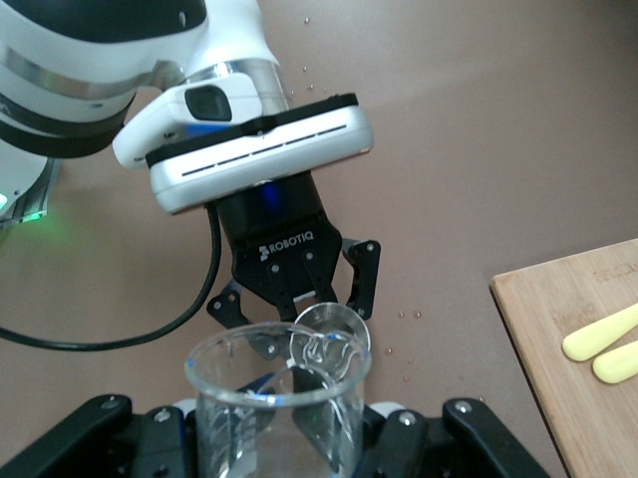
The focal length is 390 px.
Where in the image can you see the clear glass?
[277, 399]

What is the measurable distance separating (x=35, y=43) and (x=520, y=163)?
0.444 metres

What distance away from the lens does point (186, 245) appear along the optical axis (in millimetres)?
514

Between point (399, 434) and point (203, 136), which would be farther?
point (203, 136)

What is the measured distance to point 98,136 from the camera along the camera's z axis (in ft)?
0.772

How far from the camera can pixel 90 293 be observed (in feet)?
1.712

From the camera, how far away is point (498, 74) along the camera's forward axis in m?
0.504

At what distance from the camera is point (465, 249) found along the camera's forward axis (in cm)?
41.1

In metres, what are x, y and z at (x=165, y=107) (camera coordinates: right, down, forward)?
(-0.076, -0.066, 0.188)

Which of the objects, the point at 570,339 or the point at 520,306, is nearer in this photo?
the point at 570,339

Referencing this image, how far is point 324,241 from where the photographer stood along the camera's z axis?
0.781 ft

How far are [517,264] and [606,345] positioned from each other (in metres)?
0.102

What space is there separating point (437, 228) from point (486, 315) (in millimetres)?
107

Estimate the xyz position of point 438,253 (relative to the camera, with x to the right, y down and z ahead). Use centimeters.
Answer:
(12.6, 1.4, 41.7)

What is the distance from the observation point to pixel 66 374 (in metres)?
0.472

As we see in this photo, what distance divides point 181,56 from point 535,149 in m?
0.399

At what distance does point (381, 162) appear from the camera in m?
0.490

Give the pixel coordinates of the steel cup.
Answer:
(330, 335)

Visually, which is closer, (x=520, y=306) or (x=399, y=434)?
(x=399, y=434)
